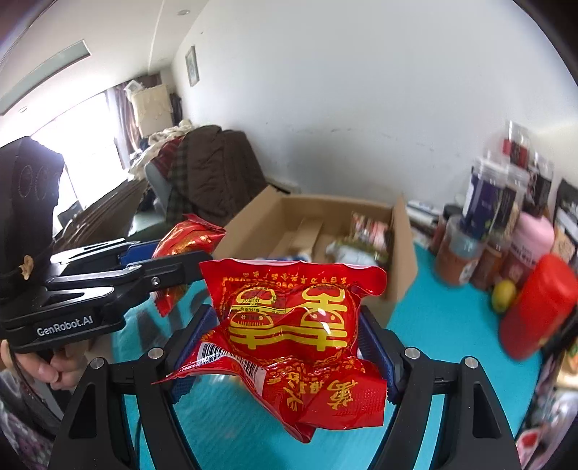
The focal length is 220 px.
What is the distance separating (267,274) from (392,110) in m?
0.58

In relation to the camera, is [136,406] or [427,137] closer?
[136,406]

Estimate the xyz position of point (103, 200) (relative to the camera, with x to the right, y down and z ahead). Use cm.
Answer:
(-89.3, -22.7, 80.9)

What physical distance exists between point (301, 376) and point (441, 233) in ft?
1.39

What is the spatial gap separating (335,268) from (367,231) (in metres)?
0.28

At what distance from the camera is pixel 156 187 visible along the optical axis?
0.73 m

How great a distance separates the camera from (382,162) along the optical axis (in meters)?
0.56

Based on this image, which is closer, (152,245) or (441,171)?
(152,245)

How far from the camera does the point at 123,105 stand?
6.621ft

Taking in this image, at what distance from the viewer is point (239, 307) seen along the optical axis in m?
0.09

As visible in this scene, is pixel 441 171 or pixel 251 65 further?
pixel 251 65

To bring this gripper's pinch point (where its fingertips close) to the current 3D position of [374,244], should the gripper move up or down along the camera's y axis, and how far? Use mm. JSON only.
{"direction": "up", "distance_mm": 40}

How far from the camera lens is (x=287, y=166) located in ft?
3.19

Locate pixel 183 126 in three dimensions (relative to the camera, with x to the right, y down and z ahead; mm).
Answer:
(-1047, -1238, 1881)

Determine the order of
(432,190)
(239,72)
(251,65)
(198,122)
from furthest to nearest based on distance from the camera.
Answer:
(198,122)
(239,72)
(251,65)
(432,190)

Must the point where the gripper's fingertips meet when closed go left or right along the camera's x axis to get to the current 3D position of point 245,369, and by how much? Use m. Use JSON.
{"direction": "left", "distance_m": 0.018}

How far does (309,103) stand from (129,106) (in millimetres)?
3008

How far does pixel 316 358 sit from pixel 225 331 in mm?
41

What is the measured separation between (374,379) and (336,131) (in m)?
0.73

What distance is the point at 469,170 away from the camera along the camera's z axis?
13.91 inches

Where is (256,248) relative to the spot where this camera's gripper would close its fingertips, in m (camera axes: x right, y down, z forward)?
(-0.051, -0.034, 0.263)

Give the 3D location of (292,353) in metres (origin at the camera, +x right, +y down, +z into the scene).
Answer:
(0.003, 0.045, 0.086)

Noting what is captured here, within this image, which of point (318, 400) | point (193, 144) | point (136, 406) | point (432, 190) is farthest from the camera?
point (193, 144)

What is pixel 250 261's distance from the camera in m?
0.11

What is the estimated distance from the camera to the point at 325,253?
0.43 m

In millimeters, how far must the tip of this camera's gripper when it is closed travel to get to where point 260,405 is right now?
182

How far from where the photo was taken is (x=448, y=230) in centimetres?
29.6
